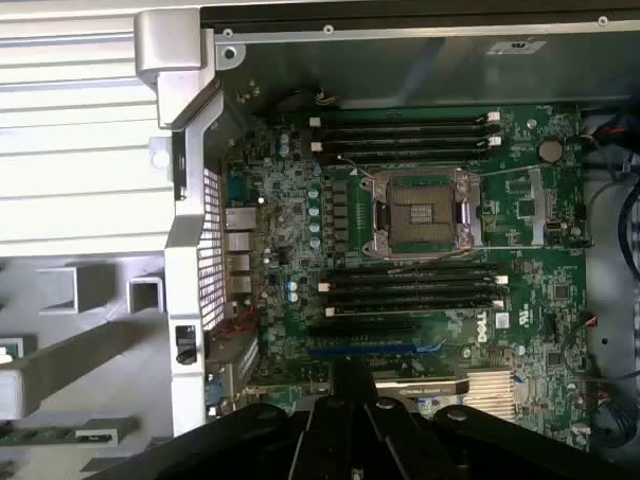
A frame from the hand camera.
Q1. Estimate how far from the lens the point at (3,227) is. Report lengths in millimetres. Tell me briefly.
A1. The point at (3,227) lies at roughly 375 millimetres from the camera.

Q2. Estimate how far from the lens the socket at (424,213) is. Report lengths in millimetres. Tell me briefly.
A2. The socket at (424,213) lies at roughly 357 millimetres from the camera.

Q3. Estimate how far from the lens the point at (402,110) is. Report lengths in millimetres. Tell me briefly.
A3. The point at (402,110) lies at roughly 361 millimetres from the camera.

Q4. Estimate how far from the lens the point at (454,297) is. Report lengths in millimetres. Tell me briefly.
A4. The point at (454,297) lies at roughly 358 millimetres from the camera.

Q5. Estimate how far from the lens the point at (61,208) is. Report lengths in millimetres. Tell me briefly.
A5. The point at (61,208) lies at roughly 374 millimetres from the camera.

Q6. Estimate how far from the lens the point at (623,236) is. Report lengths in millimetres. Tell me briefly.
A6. The point at (623,236) lies at roughly 324 millimetres from the camera.

